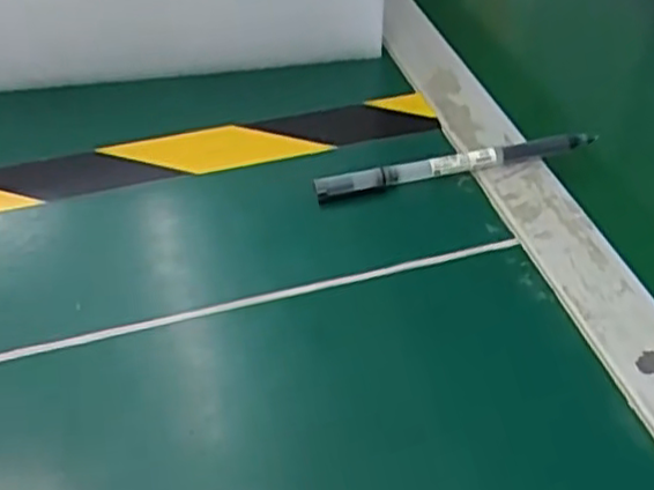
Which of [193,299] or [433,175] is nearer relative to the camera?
[193,299]

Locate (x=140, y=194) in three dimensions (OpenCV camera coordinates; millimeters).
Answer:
(-101, -27, 417)

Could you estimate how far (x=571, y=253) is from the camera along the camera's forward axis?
14.45 inches

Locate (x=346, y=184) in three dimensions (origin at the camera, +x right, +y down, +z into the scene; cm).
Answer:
(1.0, -3.2, 40.2)

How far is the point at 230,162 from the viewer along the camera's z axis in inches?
17.10

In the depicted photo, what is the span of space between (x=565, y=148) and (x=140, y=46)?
1.046 feet

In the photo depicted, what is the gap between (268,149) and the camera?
17.27 inches

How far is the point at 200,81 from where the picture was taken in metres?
0.488

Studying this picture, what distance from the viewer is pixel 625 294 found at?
13.67 inches

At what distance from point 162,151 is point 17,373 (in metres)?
0.162

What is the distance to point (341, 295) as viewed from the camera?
35.2 cm

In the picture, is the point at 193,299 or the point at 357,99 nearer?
the point at 193,299

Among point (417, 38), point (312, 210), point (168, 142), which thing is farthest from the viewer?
point (417, 38)

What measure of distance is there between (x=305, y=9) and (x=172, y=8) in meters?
0.094

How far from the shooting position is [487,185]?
40.6cm

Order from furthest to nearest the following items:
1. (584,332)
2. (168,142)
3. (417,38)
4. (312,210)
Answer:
(417,38)
(168,142)
(312,210)
(584,332)

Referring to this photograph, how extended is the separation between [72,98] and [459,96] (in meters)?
0.242

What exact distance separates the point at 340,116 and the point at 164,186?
11.9cm

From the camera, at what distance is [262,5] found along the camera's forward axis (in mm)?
505

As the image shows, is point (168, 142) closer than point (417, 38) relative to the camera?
Yes

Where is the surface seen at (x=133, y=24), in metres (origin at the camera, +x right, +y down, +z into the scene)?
(-0.132, -0.150, 0.524)

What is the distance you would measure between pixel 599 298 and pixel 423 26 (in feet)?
0.759

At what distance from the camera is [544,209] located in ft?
1.280
